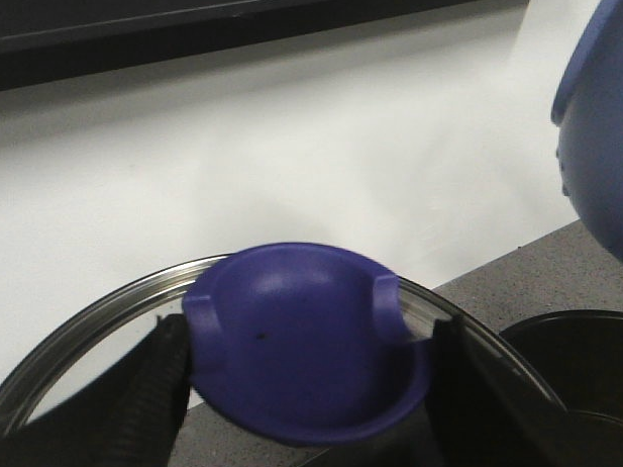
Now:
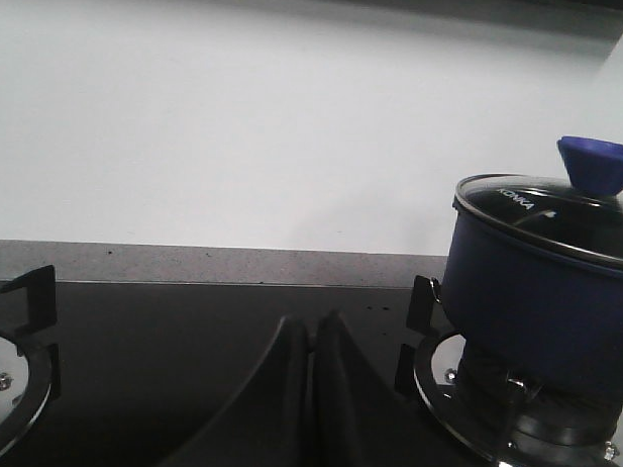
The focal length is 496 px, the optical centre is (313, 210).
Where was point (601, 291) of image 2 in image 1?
out of view
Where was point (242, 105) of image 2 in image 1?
[76, 275]
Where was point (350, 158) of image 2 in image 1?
hidden
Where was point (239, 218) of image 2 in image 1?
hidden
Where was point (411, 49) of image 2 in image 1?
[293, 106]
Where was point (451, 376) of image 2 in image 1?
out of view
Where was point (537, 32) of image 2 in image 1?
[440, 28]
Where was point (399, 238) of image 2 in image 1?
hidden
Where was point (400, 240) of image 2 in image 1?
hidden
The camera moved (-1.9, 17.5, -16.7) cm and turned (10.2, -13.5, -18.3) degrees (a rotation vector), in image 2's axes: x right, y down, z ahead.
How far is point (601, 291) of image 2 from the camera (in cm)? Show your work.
Match in image 1: out of view, so can't triangulate
Estimated depth: about 26.0 cm
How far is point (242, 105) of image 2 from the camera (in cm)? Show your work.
Match in image 1: (76, 275)
Lens distortion: small
With the camera's turn undone = (76, 275) rotated by (-10.2, 13.5, 18.3) degrees = (180, 301)
Disparity in y = 301 - 105 = 196 px
Pixels from centre = 301 - 210 = 91 px
Depth = (focal length * move down - pixels from centre * move ahead) / disparity = (496 * 17.5 - 91 * (-16.7)) / 196 = (8680 - (-1519.7)) / 196 = 10199.7 / 196 = 52.0 cm
